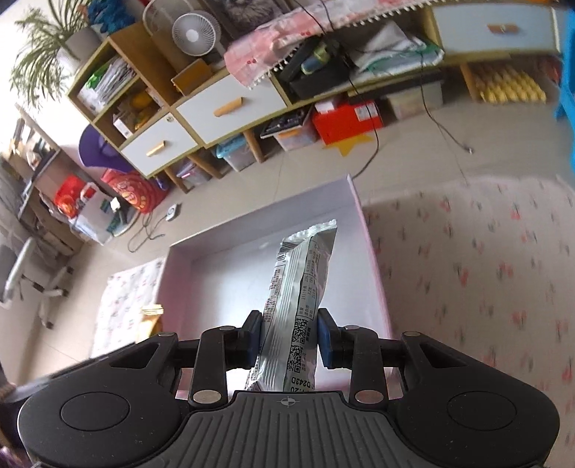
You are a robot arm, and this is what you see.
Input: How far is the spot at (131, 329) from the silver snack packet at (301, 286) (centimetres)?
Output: 36.7 centimetres
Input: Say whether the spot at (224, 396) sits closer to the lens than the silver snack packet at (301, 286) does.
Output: yes
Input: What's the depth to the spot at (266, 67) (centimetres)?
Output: 73.9 centimetres
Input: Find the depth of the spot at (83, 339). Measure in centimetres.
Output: 112.5 centimetres
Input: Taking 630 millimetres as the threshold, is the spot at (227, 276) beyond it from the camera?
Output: no
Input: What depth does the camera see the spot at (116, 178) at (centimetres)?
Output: 123.4 centimetres
